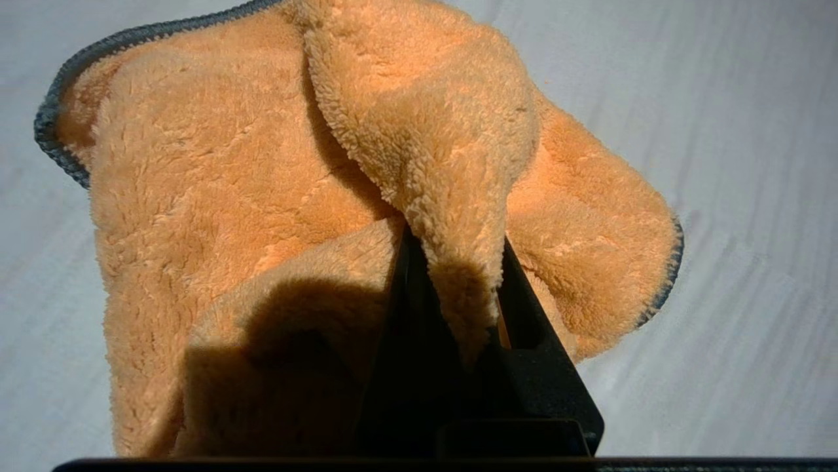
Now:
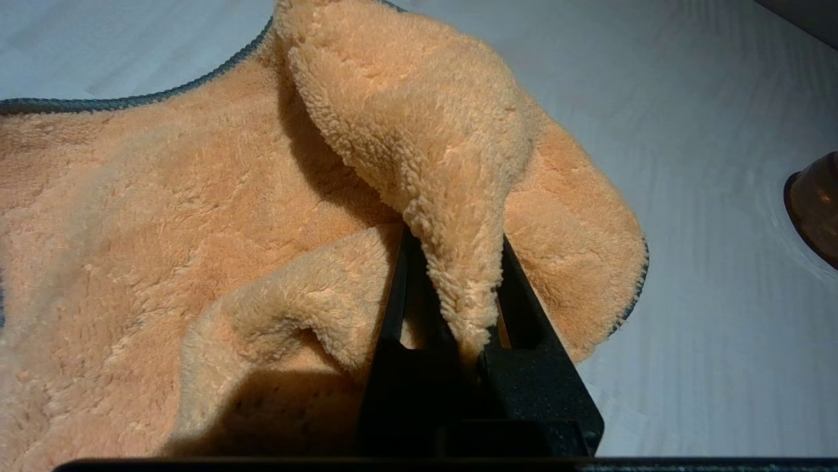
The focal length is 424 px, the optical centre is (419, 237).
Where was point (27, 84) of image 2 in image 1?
out of view
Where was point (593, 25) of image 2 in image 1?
out of view
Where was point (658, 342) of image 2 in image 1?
[820, 233]
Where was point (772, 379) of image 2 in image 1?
out of view
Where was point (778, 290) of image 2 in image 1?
out of view
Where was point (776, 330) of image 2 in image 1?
out of view
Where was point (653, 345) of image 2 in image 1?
[814, 235]
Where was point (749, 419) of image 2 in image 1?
out of view
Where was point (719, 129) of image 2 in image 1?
out of view
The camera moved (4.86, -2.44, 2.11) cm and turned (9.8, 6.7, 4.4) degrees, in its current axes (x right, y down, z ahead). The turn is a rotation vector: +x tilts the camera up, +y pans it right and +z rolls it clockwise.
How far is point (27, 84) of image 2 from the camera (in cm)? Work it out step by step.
Same point in image 1: out of view, so can't triangulate
Estimated depth ≈ 14.4 cm
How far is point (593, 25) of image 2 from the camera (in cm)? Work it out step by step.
Same point in image 1: out of view, so can't triangulate
Estimated depth ≈ 24.6 cm
